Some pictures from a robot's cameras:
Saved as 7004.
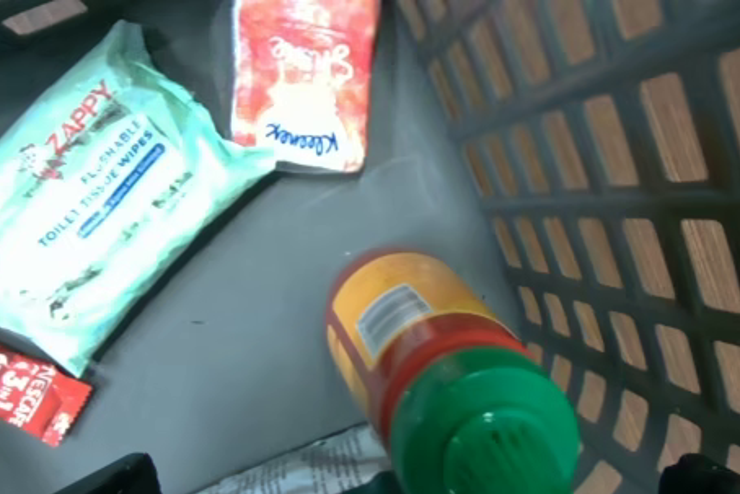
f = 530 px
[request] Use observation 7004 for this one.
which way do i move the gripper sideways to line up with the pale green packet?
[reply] left
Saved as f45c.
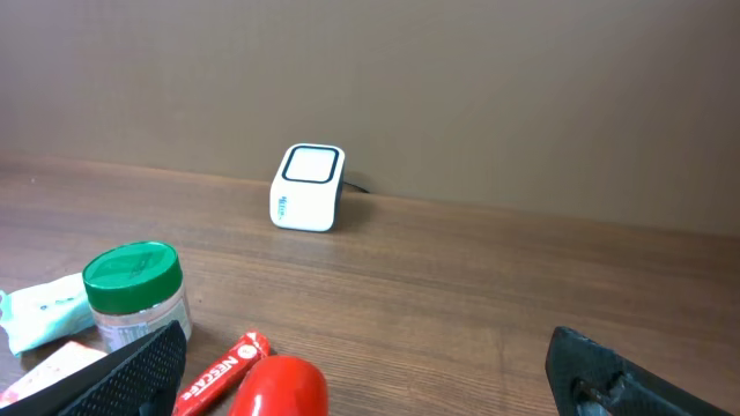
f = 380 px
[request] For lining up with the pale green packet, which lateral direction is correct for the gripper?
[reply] left
